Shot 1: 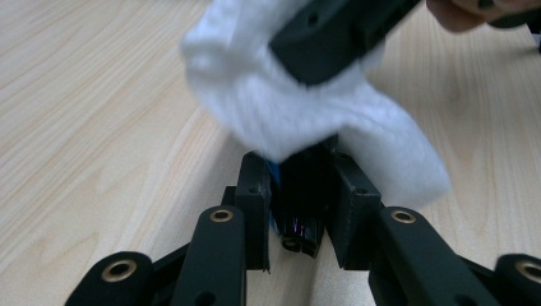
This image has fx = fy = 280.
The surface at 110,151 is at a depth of 15.7 centimeters.
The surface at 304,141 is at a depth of 7.3 centimeters.
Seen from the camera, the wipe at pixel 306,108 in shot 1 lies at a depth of 7.2 centimeters.
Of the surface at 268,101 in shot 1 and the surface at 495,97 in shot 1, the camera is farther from the surface at 495,97 in shot 1.
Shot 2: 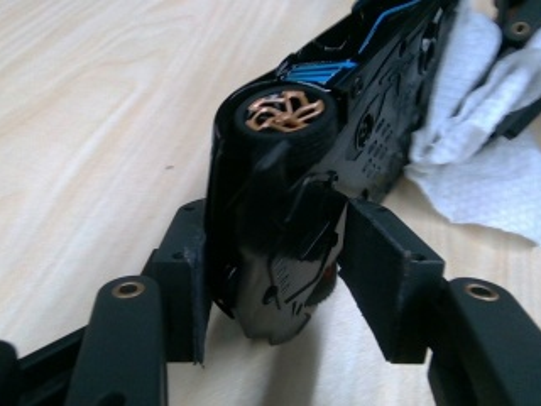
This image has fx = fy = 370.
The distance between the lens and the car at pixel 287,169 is 6.9 centimeters.
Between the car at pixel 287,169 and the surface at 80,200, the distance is 9.7 centimeters.
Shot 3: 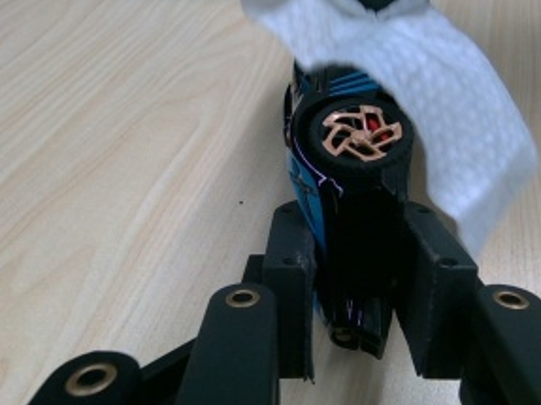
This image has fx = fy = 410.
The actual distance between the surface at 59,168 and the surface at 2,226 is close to 3.1 centimeters.
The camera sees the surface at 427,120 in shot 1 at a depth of 17.1 centimeters.
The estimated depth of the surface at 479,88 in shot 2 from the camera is 13.9 centimeters.
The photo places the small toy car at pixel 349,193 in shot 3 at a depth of 7.7 centimeters.
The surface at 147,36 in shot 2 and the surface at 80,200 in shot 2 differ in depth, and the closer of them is the surface at 80,200 in shot 2.
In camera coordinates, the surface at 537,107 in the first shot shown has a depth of 17.8 centimeters.
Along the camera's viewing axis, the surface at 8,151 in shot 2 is 13.8 centimeters out.
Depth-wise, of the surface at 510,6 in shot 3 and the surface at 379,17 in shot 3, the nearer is the surface at 379,17 in shot 3.
